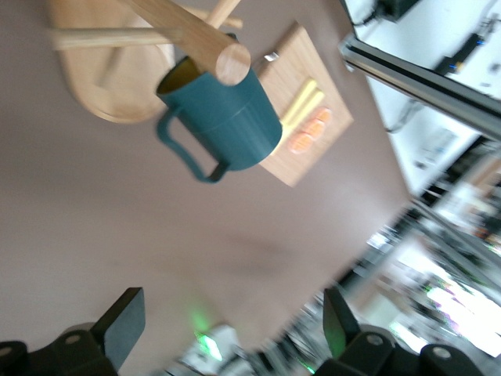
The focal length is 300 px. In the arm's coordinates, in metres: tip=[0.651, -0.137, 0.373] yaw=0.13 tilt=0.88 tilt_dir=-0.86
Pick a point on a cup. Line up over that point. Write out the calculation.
Cup: at (231, 125)
Where the gripper would land: (82, 72)
Gap right in the image ~ 0.067 m
Gap up in the image ~ 0.032 m (as if seen from straight overhead; perspective puts the point's pixel below the landing spot)
Image right, in the arm's axes = (cos(yaw), sin(yaw)) = (cos(0.13), sin(0.13)) = (0.992, 0.130)
Image up, in the arm's axes = (-sin(yaw), cos(yaw)) = (-0.130, 0.992)
Move = gap right * image right + gap up * image up = 0.067 * (0.992, 0.130) + 0.032 * (-0.130, 0.992) = (0.062, 0.040) m
New position = tip + move = (0.651, -0.137) + (0.062, 0.040) = (0.713, -0.097) m
Length of the move = sqrt(0.062**2 + 0.040**2) = 0.074 m
Lined up to begin with (within 0.02 m)? 0.074 >= 0.02, so no
